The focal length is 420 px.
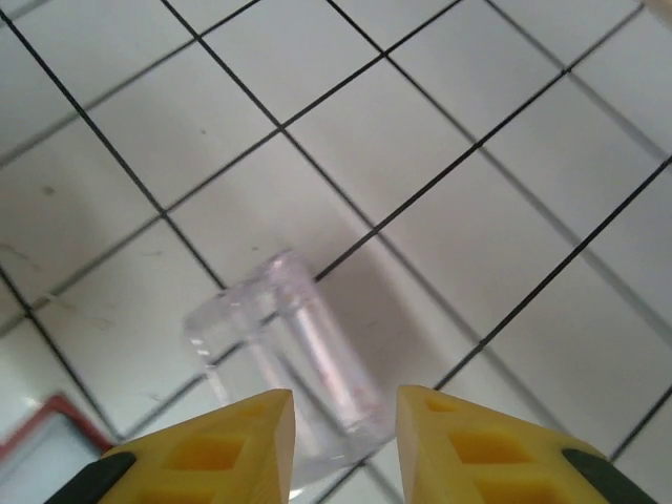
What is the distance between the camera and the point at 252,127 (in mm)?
293

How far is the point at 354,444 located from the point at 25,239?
0.803 ft

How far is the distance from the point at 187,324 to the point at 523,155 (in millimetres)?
257

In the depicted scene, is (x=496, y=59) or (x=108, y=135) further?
(x=496, y=59)

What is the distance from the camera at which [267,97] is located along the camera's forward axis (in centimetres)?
29.9

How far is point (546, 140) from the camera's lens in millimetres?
300

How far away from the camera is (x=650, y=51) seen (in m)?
0.325

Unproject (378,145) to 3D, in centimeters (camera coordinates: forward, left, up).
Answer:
(29.3, -3.0, 7.9)

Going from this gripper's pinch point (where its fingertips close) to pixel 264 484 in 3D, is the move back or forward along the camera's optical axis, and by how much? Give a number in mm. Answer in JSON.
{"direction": "back", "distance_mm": 30}

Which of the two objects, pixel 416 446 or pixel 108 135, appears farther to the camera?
pixel 108 135

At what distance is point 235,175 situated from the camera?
0.928 feet

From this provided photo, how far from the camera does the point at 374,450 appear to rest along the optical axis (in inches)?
9.54

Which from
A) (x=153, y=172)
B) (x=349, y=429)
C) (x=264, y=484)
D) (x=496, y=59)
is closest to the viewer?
(x=264, y=484)

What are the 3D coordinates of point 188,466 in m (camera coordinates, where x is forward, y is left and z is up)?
(0.071, 0.025, -0.036)

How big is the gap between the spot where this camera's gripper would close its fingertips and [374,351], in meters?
0.167

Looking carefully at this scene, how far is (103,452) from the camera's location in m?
0.233

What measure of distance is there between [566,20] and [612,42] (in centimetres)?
4.0

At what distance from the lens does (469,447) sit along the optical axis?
0.228ft

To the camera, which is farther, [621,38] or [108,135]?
[621,38]

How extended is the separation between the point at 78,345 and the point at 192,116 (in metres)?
0.169

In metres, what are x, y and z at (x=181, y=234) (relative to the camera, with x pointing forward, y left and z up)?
(0.271, 0.101, 0.014)

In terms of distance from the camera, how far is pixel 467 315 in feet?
0.870

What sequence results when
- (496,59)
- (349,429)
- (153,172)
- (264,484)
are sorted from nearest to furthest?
(264,484) < (349,429) < (153,172) < (496,59)

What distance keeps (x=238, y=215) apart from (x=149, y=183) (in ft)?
0.215

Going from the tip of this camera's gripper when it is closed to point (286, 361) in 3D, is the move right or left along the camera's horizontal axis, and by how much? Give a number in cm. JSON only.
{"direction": "left", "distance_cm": 3.2}

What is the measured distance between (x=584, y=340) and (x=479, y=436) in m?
0.238

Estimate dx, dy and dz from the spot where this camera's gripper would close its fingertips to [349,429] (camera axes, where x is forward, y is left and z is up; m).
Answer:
(0.152, -0.006, -0.068)
